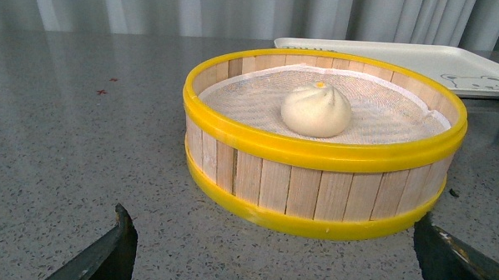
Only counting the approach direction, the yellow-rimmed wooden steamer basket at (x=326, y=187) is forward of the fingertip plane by 8.0 centimetres.
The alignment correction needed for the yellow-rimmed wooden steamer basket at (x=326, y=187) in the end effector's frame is 3.9 centimetres right and 3.8 centimetres down.
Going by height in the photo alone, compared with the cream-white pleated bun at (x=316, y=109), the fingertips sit lower.
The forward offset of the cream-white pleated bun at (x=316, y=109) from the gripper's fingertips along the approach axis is 16.5 centimetres.
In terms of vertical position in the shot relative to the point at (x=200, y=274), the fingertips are further up.
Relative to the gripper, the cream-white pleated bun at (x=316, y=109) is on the right.
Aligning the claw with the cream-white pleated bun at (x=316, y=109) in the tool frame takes 4.8 centimetres right and 2.4 centimetres down.
